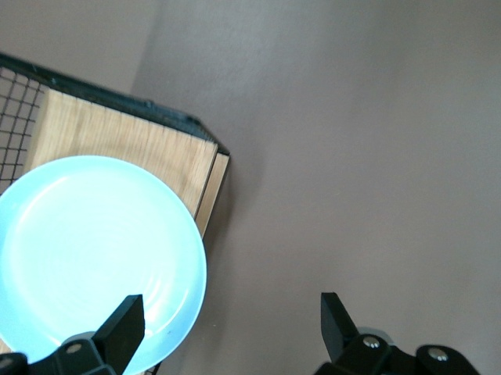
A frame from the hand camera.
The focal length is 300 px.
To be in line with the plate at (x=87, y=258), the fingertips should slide 128 millimetres to the left.
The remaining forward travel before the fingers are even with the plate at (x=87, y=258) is 91 millimetres.
